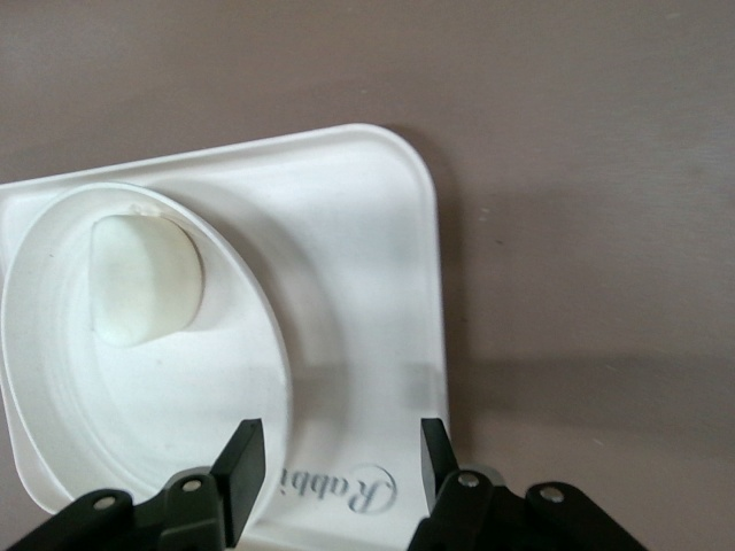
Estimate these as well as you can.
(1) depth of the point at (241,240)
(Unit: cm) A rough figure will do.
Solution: ~22 cm.
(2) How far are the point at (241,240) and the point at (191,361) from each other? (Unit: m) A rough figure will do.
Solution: ~0.08 m.
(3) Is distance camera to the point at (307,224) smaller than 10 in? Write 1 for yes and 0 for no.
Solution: 1
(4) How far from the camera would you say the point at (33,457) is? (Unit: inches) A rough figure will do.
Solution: ~12 in.
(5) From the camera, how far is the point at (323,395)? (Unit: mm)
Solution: ~215 mm.
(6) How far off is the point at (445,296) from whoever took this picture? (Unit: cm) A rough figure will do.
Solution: ~19 cm.
